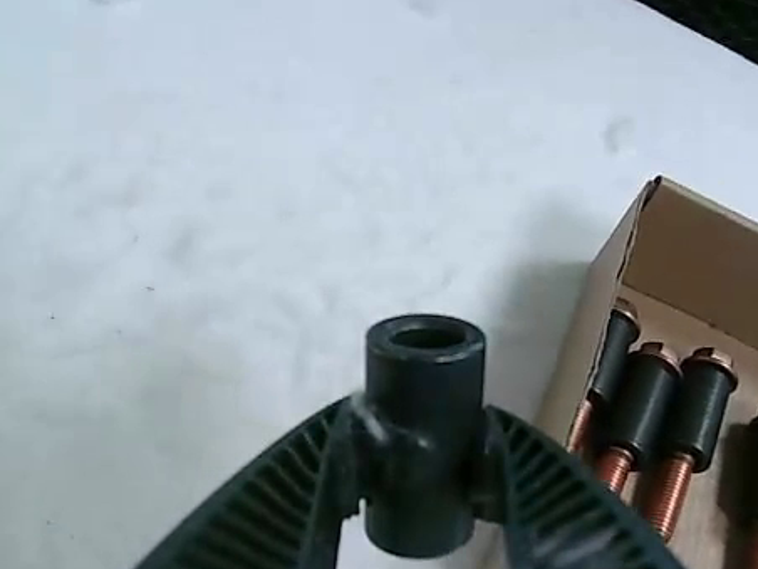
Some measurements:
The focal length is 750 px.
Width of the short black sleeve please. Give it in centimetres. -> 2.2 centimeters
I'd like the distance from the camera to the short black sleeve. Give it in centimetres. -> 12.8 centimeters
